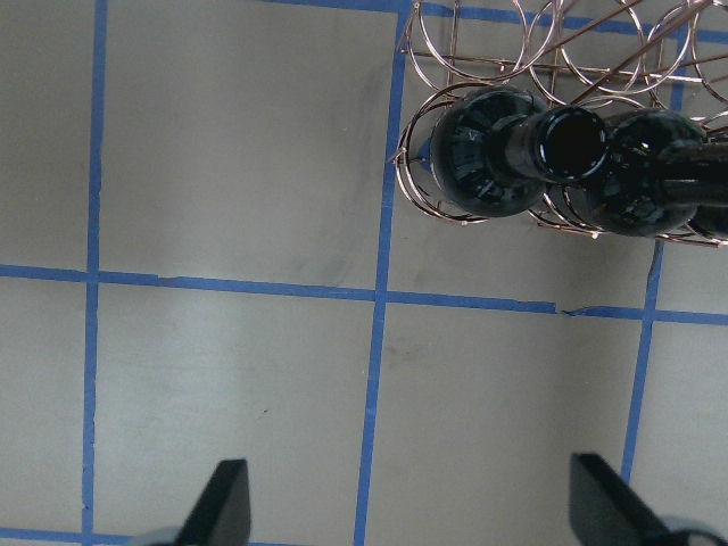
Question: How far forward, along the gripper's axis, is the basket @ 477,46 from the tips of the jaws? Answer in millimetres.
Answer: 301

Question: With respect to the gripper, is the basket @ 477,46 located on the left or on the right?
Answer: right

